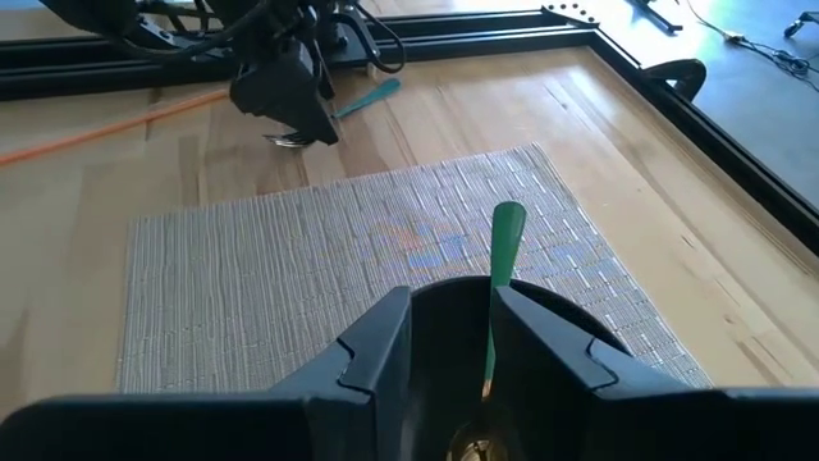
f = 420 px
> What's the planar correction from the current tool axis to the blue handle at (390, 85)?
left 1.6 inches; up 1.8 inches
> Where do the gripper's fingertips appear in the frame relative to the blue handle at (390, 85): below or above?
below
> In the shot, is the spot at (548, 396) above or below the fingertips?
below
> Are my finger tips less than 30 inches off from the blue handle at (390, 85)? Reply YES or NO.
YES
